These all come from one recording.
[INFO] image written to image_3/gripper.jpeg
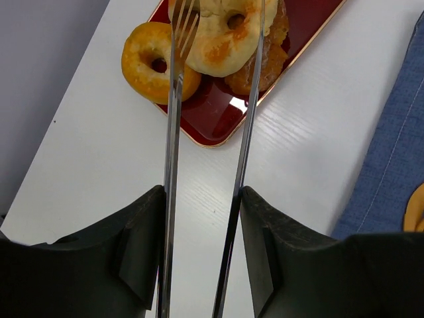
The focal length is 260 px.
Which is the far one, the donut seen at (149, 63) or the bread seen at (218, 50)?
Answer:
donut
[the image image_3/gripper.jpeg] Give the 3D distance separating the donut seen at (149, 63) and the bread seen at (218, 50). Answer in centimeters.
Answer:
11.1
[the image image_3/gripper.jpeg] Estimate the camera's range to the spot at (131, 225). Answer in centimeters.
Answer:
8.9
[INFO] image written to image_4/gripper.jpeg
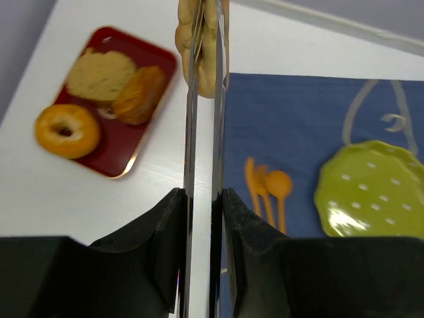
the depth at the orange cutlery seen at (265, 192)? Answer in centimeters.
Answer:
41.5
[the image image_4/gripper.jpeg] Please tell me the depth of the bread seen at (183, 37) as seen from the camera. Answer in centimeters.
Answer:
15.2
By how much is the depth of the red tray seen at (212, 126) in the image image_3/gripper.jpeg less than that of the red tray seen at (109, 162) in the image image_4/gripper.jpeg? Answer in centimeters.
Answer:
12.3
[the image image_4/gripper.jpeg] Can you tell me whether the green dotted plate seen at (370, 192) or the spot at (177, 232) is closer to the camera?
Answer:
spot at (177, 232)
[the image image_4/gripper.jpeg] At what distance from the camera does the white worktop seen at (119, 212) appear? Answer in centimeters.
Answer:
41.6
